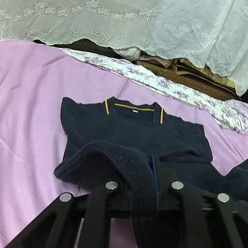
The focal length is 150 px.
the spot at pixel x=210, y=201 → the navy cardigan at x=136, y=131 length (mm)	248
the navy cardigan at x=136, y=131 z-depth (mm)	310
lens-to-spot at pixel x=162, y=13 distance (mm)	461
